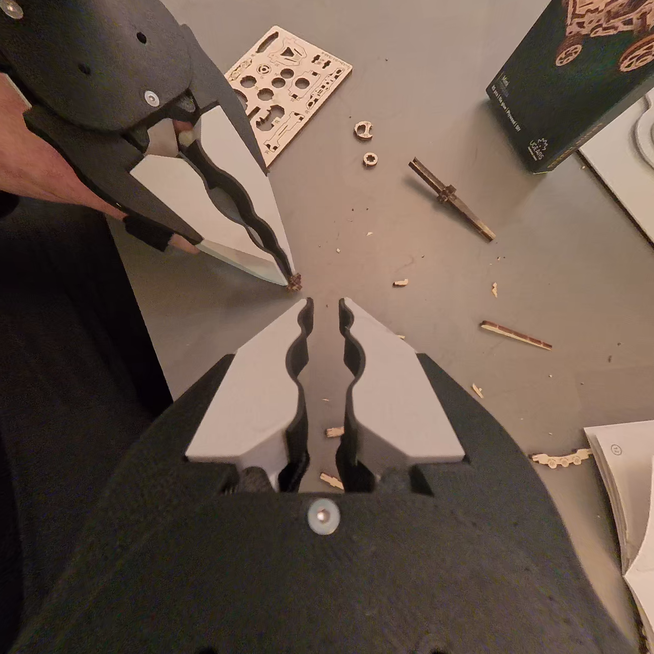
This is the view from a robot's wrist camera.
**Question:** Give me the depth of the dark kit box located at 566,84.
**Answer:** 197 millimetres

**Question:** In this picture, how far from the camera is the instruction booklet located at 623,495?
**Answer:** 169 millimetres

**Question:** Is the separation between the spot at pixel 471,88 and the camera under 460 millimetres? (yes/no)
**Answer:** yes

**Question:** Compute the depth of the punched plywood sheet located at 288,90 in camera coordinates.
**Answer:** 248 millimetres

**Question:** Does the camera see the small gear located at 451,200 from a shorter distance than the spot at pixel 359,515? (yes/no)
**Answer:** no

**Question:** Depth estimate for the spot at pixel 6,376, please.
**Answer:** 190 millimetres

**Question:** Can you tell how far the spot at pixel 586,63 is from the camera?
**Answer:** 185 millimetres

